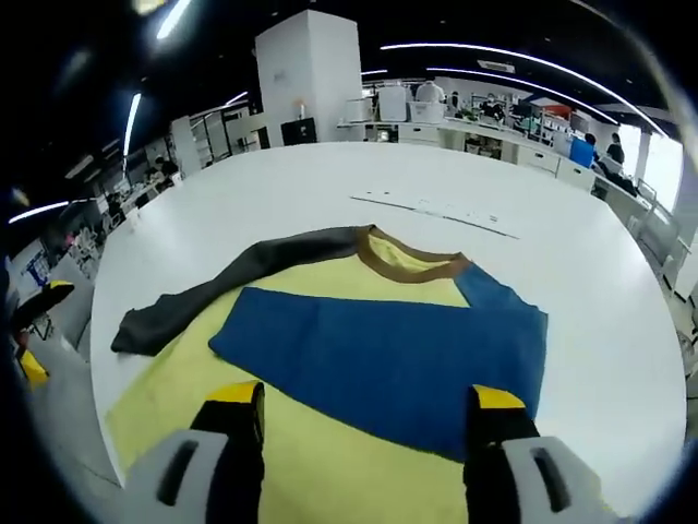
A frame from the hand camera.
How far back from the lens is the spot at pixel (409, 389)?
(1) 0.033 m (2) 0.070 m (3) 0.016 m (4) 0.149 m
4
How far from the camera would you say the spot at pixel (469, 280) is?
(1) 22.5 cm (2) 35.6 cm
1
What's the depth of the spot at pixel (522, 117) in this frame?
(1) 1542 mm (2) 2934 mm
2
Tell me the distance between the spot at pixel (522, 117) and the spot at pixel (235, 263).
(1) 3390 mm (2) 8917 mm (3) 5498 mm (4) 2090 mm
3
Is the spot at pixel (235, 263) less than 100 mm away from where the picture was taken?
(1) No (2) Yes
1
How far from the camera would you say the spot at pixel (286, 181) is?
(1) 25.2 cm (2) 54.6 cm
2
